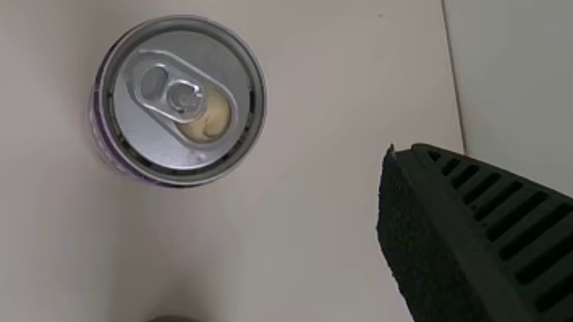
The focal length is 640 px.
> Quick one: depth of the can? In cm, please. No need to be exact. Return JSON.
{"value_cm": 20}
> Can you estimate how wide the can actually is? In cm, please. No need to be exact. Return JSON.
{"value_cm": 6}
